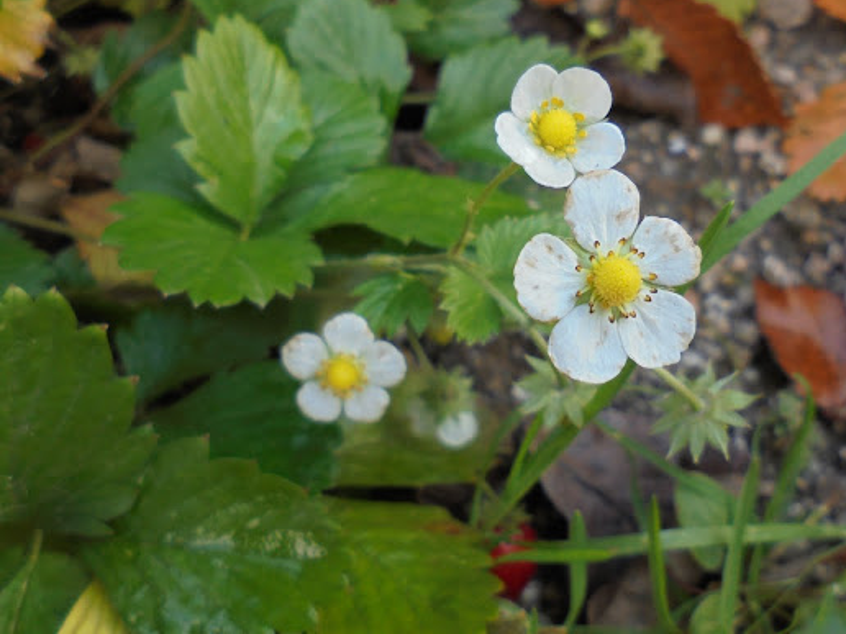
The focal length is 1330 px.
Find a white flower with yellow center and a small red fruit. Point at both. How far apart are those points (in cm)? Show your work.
White flower with yellow center: pixel (610, 282), depth ≈ 13.0 cm
Small red fruit: pixel (515, 567), depth ≈ 16.3 cm
Offset across the image ≈ 3.7 cm
Depth offset = 16.3 − 13.0 = 3.3 cm
Distance = √(offset across the image² + depth offset²) = √(3.7² + 3.3²) = 5.0 cm
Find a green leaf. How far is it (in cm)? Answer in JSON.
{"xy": [413, 205], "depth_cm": 15.8}
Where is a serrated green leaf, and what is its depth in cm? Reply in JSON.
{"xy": [209, 253], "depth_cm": 15.2}
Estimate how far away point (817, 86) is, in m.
0.20
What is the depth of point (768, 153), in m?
0.20
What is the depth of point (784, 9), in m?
0.21
